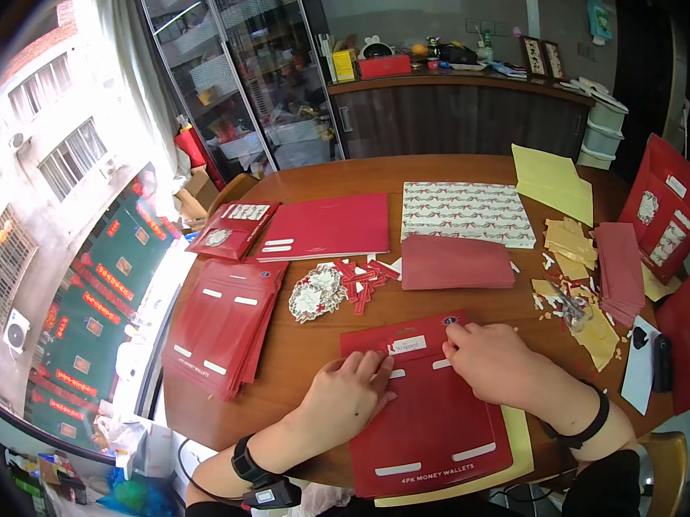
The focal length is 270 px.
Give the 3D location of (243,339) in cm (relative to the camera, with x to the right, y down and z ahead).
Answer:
(-16.9, 13.1, 40.0)

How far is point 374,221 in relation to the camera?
0.52m

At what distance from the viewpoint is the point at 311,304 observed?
432 mm

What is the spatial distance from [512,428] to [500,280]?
229 mm

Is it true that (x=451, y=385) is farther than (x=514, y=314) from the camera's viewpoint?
No

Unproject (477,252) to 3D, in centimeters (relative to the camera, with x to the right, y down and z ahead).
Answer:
(22.4, -1.1, 40.8)

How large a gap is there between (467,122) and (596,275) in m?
1.00

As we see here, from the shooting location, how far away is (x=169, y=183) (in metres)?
1.28

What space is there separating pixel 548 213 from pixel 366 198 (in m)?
0.40

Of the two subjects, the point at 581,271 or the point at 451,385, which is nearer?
the point at 451,385

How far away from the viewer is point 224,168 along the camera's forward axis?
1759 mm

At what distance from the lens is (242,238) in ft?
1.87

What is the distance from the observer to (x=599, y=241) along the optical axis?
0.34m

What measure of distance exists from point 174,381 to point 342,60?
1317 mm

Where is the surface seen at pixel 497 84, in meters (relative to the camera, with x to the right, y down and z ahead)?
(0.666, -0.793, 0.844)

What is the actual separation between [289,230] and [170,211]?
1.30 meters

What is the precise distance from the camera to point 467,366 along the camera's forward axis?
0.773ft

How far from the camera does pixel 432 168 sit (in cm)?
60.6

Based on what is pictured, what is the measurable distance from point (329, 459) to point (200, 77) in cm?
173.2

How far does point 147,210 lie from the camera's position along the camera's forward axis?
249.31 inches
